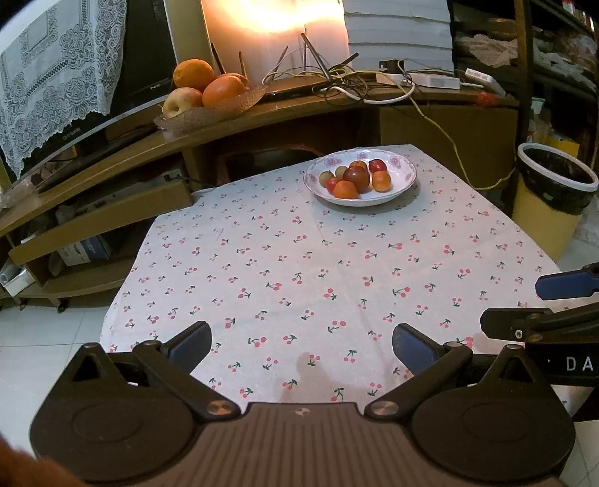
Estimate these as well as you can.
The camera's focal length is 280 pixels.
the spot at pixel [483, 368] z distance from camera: 0.08 metres
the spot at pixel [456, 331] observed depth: 0.23 metres
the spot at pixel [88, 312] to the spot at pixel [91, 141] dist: 0.56 metres
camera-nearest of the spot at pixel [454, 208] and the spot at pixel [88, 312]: the spot at pixel [454, 208]
